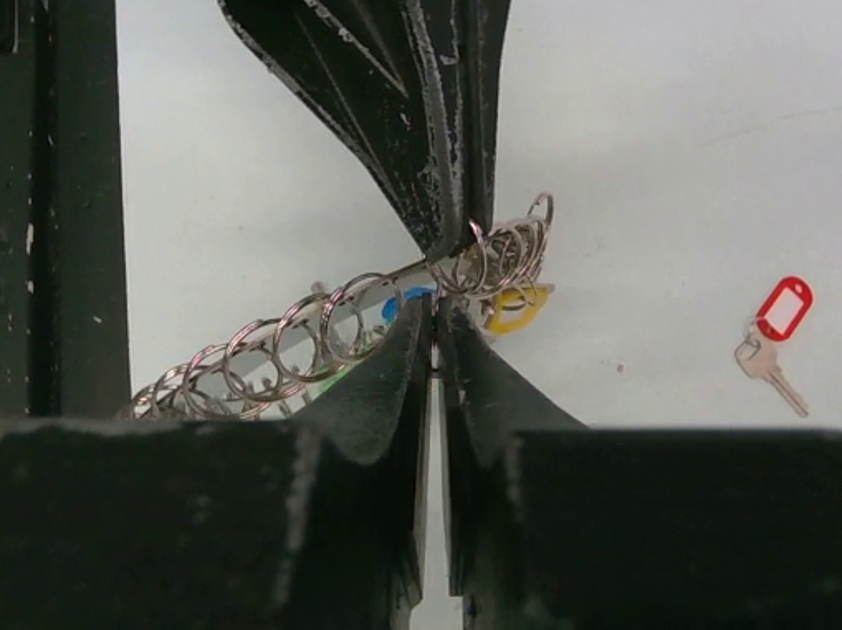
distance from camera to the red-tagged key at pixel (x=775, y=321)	380 mm
